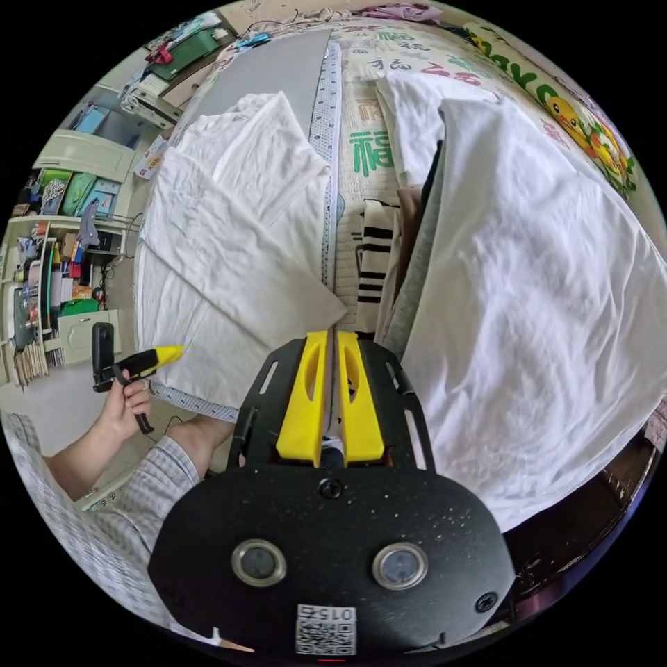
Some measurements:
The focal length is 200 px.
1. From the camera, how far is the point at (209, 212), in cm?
24.6 centimetres
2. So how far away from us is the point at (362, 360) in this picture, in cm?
9.5 centimetres
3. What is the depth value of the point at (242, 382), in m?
0.289 metres
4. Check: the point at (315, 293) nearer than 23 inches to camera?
Yes
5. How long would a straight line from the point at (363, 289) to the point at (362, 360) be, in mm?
154 millimetres
